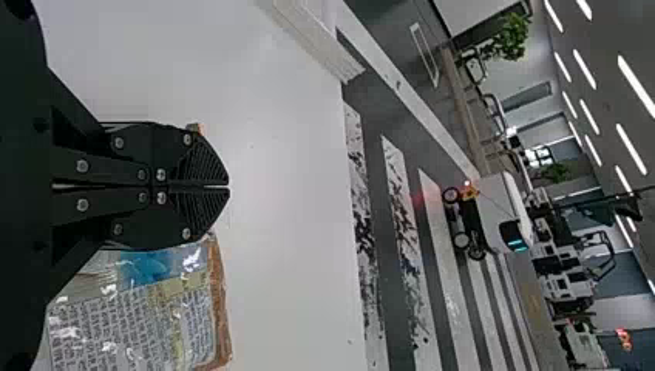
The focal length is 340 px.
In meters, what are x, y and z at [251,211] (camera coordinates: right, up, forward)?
(-0.082, -0.027, 0.335)

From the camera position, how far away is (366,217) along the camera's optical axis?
214.3cm

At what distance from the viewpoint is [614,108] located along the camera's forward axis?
7025 millimetres

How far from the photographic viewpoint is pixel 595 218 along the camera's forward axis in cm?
529.1

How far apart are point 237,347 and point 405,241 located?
2.323 metres

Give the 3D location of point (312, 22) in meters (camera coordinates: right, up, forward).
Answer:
(-0.031, 0.252, 0.520)

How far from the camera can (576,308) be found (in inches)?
310.20

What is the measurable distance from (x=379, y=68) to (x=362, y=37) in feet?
1.138

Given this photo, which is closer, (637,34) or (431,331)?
(431,331)

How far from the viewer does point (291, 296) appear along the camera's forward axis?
0.339 m

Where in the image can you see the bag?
[139,317]

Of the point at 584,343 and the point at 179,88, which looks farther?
the point at 584,343

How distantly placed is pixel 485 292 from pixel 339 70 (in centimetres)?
400.5

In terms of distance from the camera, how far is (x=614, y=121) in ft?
23.839

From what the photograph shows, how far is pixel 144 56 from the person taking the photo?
29.6 cm

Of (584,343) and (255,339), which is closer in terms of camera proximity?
(255,339)

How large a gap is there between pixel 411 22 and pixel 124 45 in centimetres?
646.1

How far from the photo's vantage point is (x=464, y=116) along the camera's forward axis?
6.925 m
